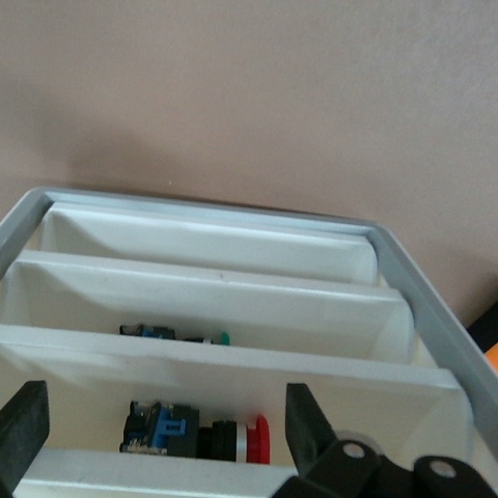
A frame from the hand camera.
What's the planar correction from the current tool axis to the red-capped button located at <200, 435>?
14 mm to the right; 41 mm down
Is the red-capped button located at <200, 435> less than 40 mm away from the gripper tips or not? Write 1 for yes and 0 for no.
0
